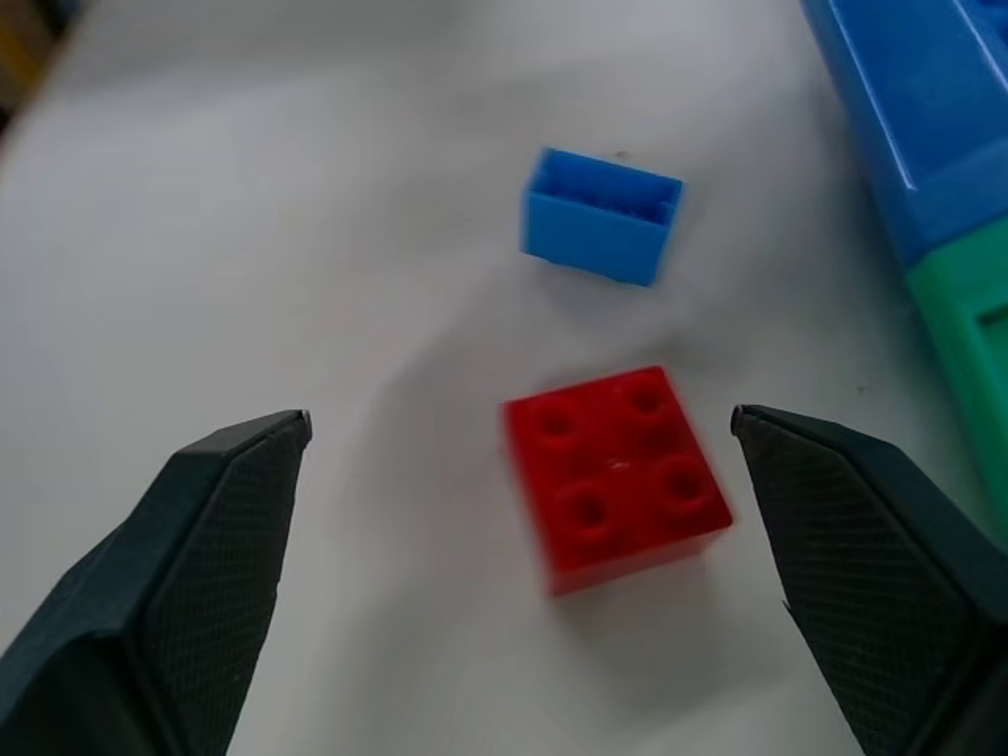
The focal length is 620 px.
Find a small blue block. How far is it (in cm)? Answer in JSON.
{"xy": [600, 216], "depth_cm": 14.0}
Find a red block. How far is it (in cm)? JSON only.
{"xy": [624, 500], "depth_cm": 10.6}
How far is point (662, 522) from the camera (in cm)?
10.4
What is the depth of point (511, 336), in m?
0.15
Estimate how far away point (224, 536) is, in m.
0.07
